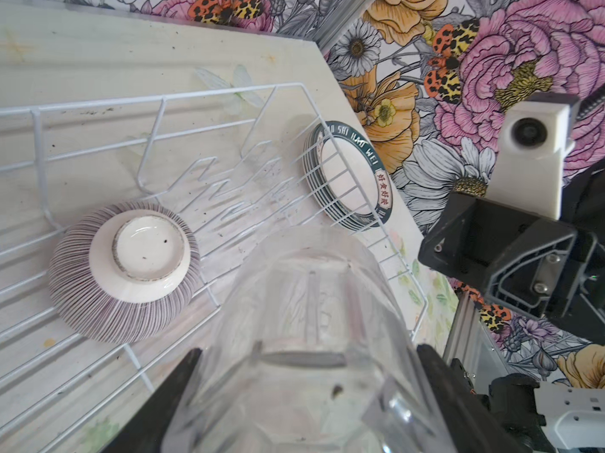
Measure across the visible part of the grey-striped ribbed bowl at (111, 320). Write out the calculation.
Actual span ≈ 10.2 cm
Edge pixels: (96, 211), (154, 334)
Span in the image = √((154 - 96)² + (334 - 211)²) = 136 px
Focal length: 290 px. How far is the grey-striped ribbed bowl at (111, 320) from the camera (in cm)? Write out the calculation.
Depth = focal length × actual span / span in the image = 290 × 10.2 / 136 = 21.8 cm
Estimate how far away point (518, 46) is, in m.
0.555
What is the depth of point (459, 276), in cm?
23.7
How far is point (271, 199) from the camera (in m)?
0.429
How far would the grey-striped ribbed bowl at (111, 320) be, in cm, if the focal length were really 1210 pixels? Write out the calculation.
Depth = focal length × actual span / span in the image = 1210 × 10.2 / 136 = 90.8 cm
